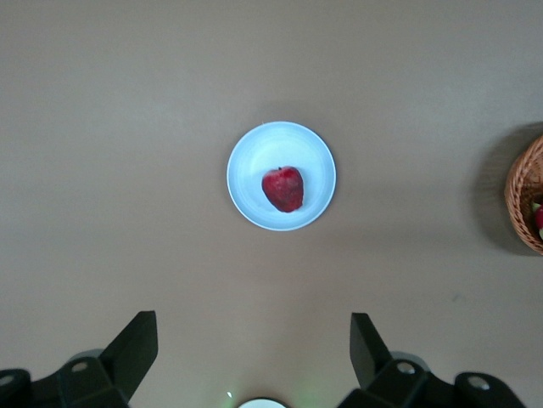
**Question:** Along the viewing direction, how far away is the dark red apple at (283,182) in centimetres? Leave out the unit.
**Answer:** 56.6

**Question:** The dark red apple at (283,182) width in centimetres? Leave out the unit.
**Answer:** 6.8

